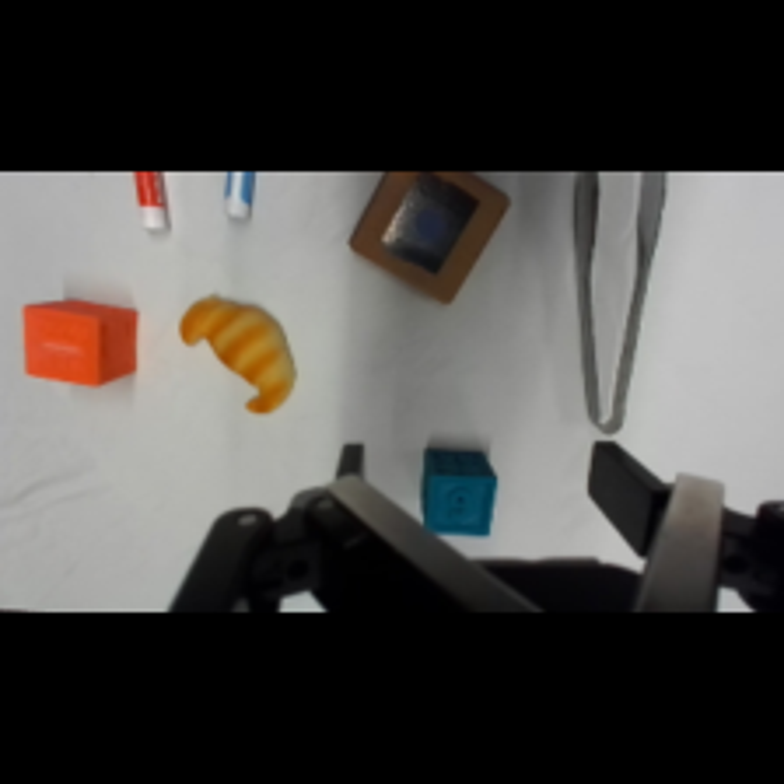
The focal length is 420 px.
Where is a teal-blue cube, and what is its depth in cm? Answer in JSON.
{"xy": [460, 488], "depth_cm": 35.1}
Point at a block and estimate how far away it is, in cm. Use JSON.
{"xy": [71, 341], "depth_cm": 31.7}
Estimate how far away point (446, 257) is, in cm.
31.5
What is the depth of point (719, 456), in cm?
40.3
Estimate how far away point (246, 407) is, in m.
0.381
